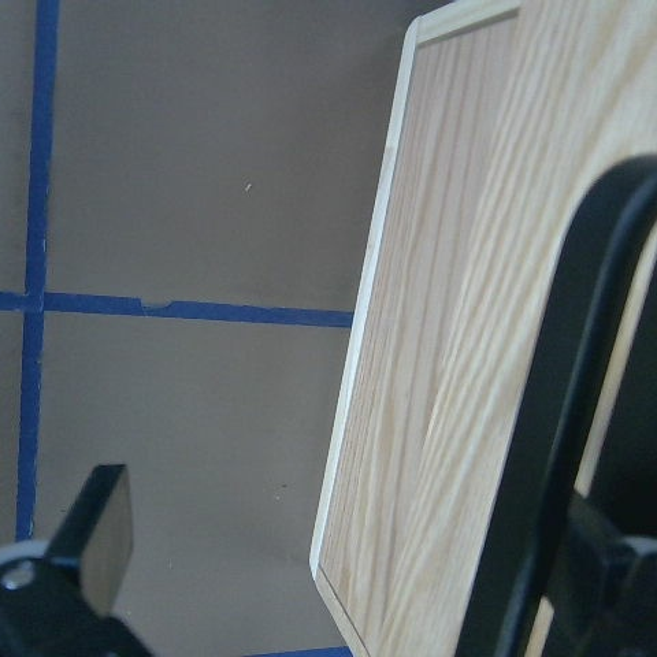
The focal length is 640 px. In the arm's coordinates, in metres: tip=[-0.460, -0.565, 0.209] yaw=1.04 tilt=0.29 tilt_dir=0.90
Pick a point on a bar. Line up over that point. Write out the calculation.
Bar: at (550, 452)
Going straight down, the gripper lands at: (194, 309)
Error right in the image: about 0.027 m
Error up in the image: about 0.025 m, after correcting for the viewing angle (in raw pixels, the point is below the landing spot)
Image right, in the arm's axes = (cos(yaw), sin(yaw)) = (cos(1.04), sin(1.04)) = (0.506, 0.862)
Image up, in the arm's axes = (-sin(yaw), cos(yaw)) = (-0.862, 0.506)
Move = error right * image right + error up * image up = 0.027 * (0.506, 0.862) + 0.025 * (-0.862, 0.506) = (-0.008, 0.036) m
New position = tip + move = (-0.460, -0.565) + (-0.008, 0.036) = (-0.468, -0.529) m
Length of the move = sqrt((-0.008)^2 + 0.036^2) = 0.037 m
Lined up already (within 0.02 m)? 0.037 >= 0.02, so no
